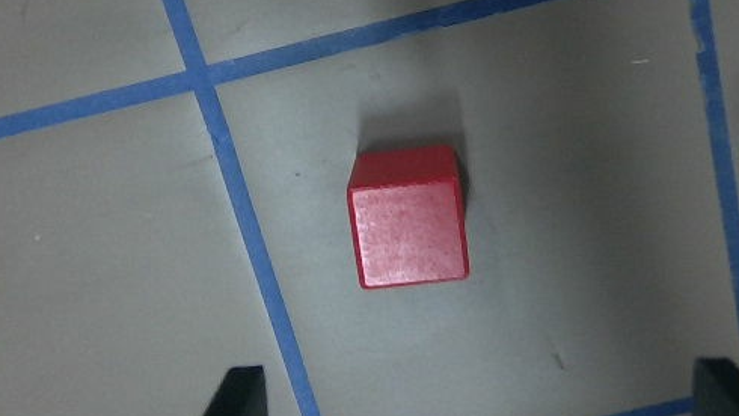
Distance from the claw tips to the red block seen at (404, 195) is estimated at 5.6 inches.
